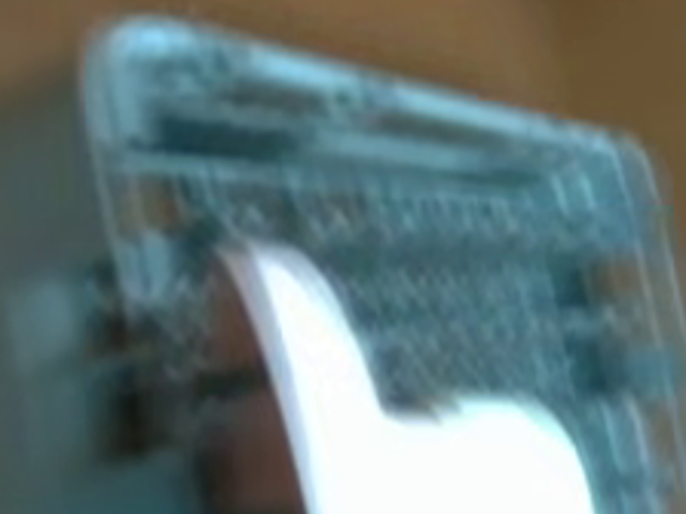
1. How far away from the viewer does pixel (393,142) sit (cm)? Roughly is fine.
About 51 centimeters from the camera.
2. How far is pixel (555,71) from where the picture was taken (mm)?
886 millimeters.
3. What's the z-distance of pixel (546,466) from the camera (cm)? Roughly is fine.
Close to 42 centimeters.
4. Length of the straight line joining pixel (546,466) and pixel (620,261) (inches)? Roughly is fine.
Best guess: 12 inches.
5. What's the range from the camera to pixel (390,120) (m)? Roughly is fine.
Somewhere near 0.47 meters.
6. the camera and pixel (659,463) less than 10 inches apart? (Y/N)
N.
